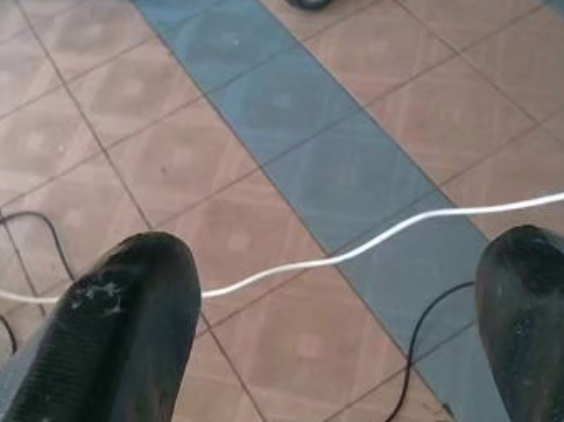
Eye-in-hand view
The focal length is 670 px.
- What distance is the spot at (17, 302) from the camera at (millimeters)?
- Maybe 1030 mm.
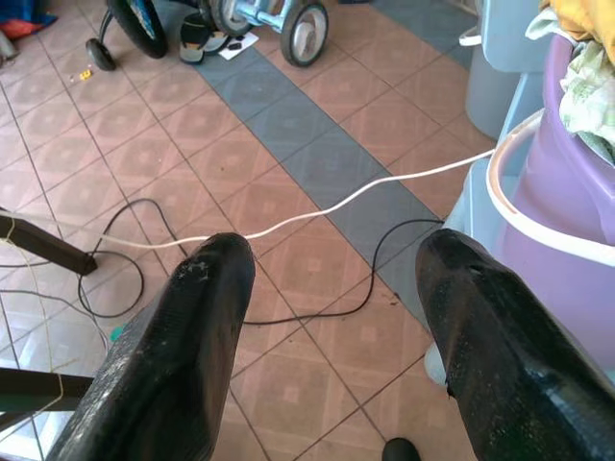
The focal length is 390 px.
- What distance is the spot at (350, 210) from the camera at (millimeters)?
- Maybe 971 mm.
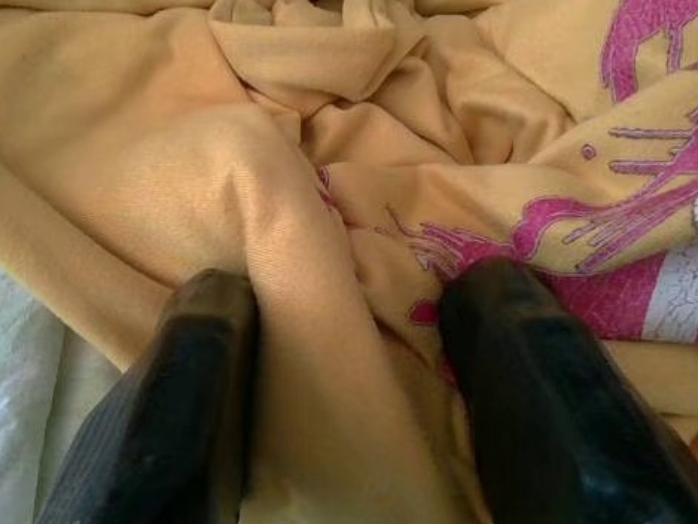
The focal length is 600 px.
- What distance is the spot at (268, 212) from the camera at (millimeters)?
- Maybe 88 mm.
